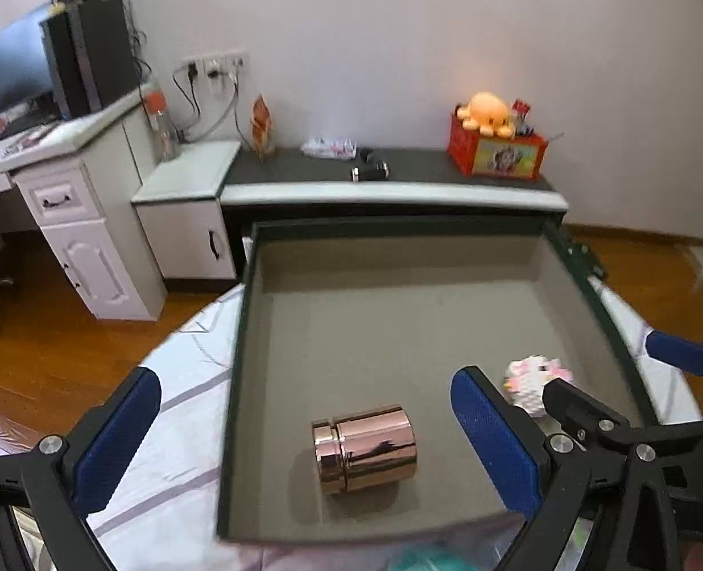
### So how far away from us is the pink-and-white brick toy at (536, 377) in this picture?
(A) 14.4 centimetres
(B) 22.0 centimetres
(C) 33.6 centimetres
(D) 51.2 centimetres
B

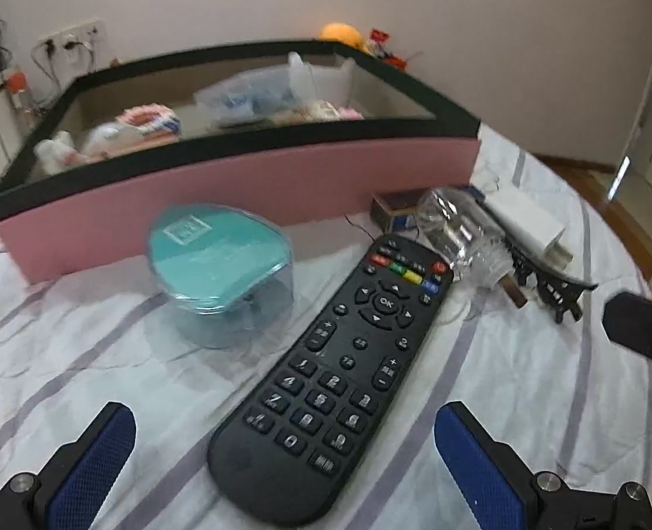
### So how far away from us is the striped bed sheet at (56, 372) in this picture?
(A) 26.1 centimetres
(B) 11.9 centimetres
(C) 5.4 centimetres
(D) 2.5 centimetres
B

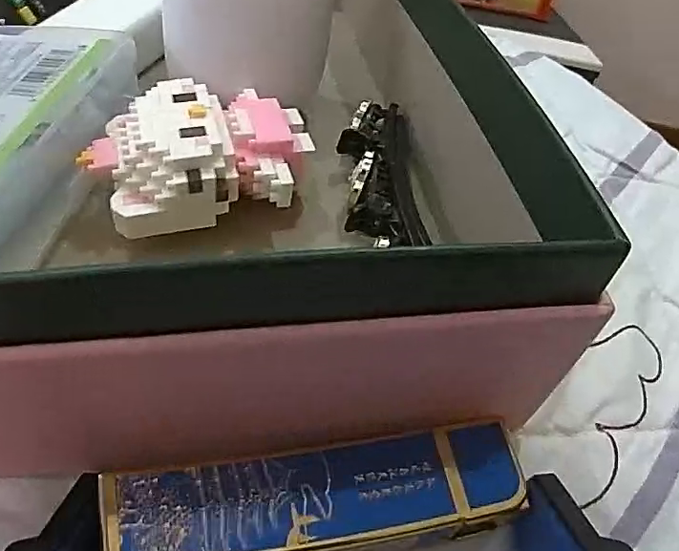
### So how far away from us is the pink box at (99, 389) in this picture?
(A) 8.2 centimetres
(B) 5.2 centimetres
A

